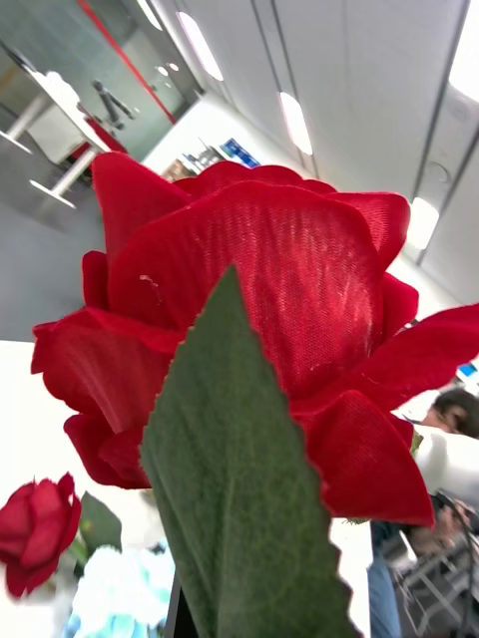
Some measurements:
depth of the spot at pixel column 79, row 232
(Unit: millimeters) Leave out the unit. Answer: 4050
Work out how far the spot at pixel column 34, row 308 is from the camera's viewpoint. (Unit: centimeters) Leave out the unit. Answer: 232.3
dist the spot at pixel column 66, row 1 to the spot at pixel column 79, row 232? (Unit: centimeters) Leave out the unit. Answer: 386.3
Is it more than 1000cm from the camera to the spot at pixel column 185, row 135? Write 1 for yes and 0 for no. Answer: 0
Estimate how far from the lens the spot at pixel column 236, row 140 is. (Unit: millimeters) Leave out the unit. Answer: 6261
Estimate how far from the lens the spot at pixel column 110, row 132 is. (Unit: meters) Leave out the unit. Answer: 5.828
